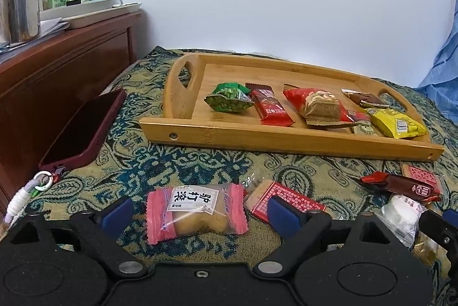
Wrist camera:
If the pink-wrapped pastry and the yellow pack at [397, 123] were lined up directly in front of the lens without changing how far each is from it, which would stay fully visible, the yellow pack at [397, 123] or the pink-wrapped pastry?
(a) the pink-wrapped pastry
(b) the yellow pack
a
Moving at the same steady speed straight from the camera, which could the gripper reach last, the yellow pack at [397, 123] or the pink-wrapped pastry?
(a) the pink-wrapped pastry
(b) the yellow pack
b
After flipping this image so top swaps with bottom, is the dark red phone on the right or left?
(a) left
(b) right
a
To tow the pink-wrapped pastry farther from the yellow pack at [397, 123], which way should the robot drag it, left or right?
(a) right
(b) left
b
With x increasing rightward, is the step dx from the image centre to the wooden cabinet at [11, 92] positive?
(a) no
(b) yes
a
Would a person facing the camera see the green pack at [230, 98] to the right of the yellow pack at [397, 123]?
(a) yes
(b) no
a
